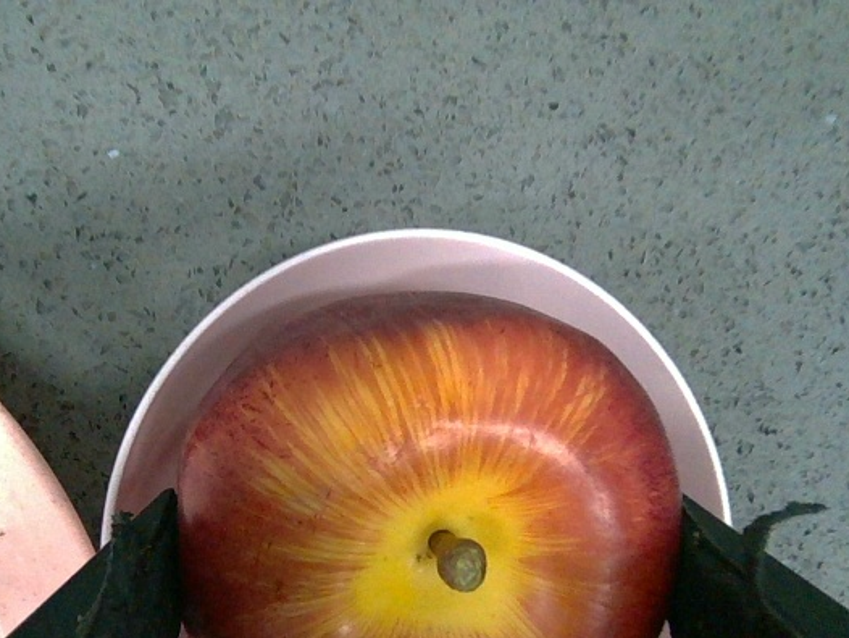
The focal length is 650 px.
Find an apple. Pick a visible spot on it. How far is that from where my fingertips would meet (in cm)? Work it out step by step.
Where the fingertips would meet: at (419, 514), depth ~ 10.2 cm
Apple: at (431, 496), depth ~ 8.1 cm
Ahead = object depth - fingertip depth = 8.1 - 10.2 = -2.1 cm
Right of the fingertips ~ -0.1 cm
Down from the fingertips ~ -0.6 cm
Straight-line distance = sqrt(ahead**2 + right**2 + down**2) = sqrt((-2.1)**2 + (-0.1)**2 + (-0.6)**2) = 2.2 cm
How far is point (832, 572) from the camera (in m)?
0.185
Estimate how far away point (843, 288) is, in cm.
19.8
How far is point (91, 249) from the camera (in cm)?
15.8
